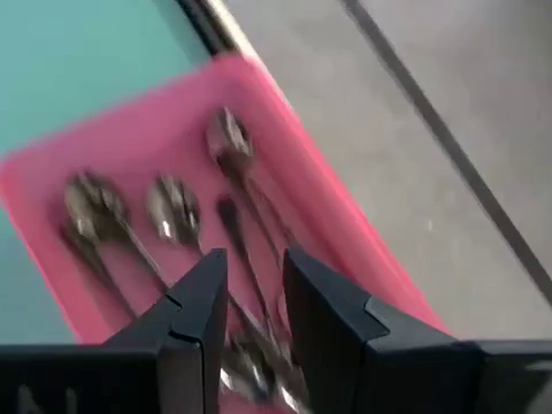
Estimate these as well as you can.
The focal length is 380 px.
Query: What is the depth gap between the gripper fingertips and the pink tray seen at (35,173), along the approach direction only, in cm? No need to be exact.
Result: about 13 cm
Query: Whether the pink tray seen at (35,173) is to the gripper's right. True or false?
Result: false
